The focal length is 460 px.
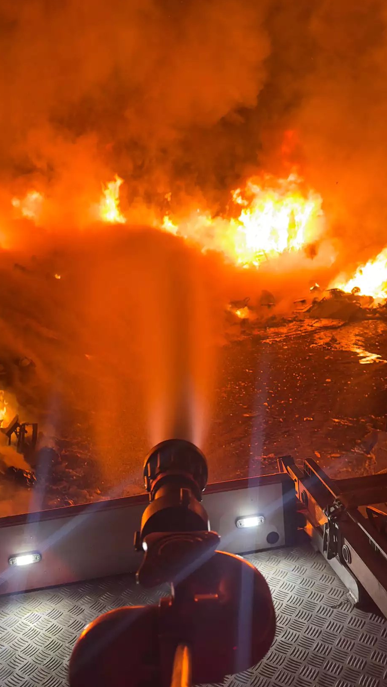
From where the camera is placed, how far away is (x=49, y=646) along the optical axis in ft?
5.42

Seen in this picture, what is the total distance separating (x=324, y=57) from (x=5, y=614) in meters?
6.42

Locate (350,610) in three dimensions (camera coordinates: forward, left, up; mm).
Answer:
(1705, -559, -948)

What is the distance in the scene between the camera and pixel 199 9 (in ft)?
16.3

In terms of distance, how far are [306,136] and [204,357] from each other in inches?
132

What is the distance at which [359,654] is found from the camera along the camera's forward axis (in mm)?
1543

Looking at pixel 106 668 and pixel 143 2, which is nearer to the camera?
pixel 106 668

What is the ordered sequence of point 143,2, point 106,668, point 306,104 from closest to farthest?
1. point 106,668
2. point 143,2
3. point 306,104

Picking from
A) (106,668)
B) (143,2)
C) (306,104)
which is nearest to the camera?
(106,668)

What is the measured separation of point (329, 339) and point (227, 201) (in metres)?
2.52

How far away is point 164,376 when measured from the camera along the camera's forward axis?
331cm

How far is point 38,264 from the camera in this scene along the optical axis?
6333 mm

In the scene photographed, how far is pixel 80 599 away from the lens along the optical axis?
72.2 inches

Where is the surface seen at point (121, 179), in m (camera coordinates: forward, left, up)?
(6.13, 0.99, 2.26)

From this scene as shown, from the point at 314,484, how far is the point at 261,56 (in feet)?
17.6

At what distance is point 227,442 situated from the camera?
17.2ft

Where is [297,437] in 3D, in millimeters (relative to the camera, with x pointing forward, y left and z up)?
(5173, -1148, -1038)

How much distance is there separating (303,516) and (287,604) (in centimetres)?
37

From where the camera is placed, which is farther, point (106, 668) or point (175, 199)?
point (175, 199)

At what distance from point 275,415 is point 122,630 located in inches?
187

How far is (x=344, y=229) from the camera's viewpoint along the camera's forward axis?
6784 millimetres

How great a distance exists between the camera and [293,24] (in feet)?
17.3

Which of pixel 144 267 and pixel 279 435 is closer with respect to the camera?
pixel 279 435
